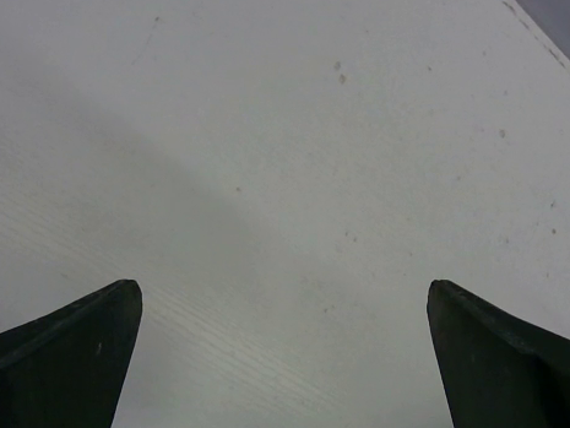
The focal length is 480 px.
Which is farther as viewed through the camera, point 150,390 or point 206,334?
point 206,334

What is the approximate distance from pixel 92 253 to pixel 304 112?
17.9 cm

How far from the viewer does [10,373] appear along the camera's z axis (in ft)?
0.28

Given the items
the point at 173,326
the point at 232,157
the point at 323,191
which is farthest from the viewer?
the point at 323,191

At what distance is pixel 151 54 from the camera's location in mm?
316

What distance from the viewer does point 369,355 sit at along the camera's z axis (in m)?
0.34

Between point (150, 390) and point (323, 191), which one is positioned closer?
point (150, 390)

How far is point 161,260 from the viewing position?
0.29 m

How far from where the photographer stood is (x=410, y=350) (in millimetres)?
353

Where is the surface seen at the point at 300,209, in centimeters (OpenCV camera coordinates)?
(1.1, -0.3, 33.7)

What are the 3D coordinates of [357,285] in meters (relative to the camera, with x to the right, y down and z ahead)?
(0.053, 0.052, 0.344)

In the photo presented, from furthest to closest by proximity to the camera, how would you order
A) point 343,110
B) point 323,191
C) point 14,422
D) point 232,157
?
point 343,110, point 323,191, point 232,157, point 14,422

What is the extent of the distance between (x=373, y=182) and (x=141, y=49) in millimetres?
188

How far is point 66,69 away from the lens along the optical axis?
29.2cm

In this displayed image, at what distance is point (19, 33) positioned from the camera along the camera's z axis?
0.28m

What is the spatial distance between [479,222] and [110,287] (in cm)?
35.3

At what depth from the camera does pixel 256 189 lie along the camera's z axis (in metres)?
0.33

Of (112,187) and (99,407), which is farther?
(112,187)

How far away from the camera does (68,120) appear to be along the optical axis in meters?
0.28

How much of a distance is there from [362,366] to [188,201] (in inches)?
6.51

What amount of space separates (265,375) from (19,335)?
218 mm

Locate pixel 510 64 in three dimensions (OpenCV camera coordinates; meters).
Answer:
(0.229, -0.152, 0.480)

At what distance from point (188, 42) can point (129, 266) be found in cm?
15.7
